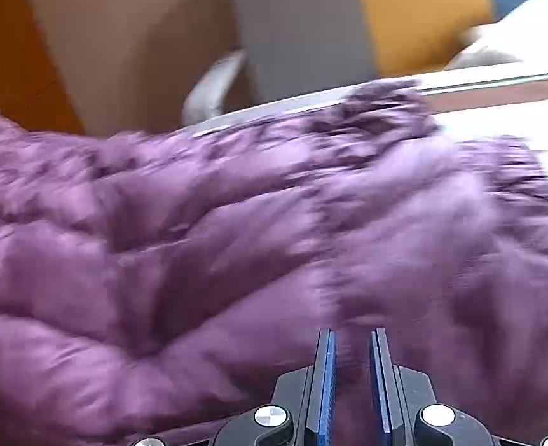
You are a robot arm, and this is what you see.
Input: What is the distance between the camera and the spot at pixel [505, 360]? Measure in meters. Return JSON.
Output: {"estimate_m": 0.119}
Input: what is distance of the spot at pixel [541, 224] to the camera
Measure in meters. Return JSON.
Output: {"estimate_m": 0.153}
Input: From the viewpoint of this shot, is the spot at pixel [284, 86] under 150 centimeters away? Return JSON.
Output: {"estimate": true}
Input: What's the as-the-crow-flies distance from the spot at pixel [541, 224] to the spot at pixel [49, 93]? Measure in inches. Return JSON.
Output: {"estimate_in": 70.9}
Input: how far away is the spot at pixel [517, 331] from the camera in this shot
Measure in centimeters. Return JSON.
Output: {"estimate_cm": 12.2}
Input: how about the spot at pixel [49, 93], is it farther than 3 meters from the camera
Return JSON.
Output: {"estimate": false}
